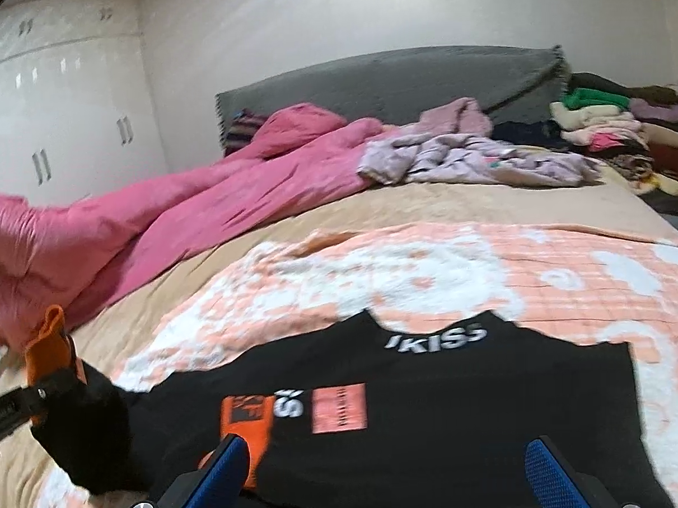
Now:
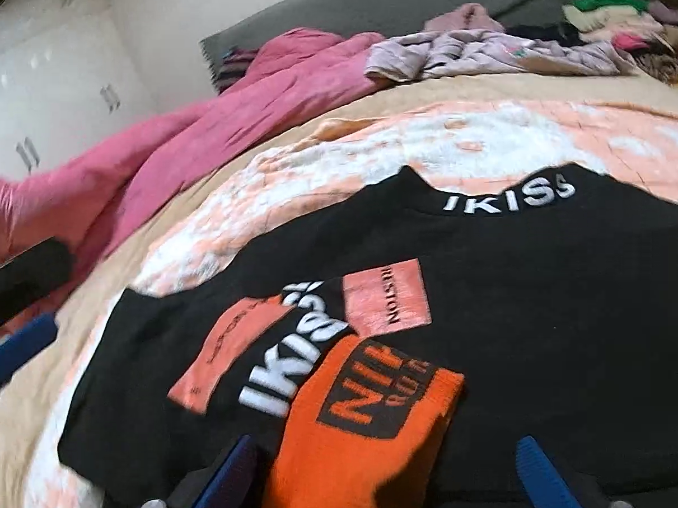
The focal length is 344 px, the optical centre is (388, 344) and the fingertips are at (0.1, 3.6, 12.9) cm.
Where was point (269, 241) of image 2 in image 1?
[265, 352]
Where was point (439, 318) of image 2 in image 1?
[372, 425]
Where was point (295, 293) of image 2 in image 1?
[284, 397]
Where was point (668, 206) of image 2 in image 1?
[559, 344]
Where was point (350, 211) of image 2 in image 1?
[325, 341]
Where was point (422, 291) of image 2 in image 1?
[364, 406]
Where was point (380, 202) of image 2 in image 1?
[346, 337]
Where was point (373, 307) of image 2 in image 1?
[330, 414]
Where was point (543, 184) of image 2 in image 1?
[458, 332]
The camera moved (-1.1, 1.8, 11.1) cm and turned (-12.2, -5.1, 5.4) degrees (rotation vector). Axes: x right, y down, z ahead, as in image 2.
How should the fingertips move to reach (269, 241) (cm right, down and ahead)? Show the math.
Match in image 1: (265, 352)
Lens distortion: too large to triangulate
Depth ≈ 22.3 cm
Right of the camera ≈ -8.4 cm
Down from the camera ≈ -7.2 cm
From the fingertips = (right, down, depth) − fingertips = (-8.4, -7.2, 22.3) − (0.1, 3.6, 12.9) = (-8.5, -10.8, 9.4) cm
Between the fingers? no
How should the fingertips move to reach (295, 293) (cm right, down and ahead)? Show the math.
Match in image 1: (284, 397)
Lens distortion: too large to triangulate
Depth ≈ 17.5 cm
Right of the camera ≈ -4.9 cm
Down from the camera ≈ -2.7 cm
From the fingertips = (right, down, depth) − fingertips = (-4.9, -2.7, 17.5) − (0.1, 3.6, 12.9) = (-5.0, -6.3, 4.6) cm
Between the fingers? no
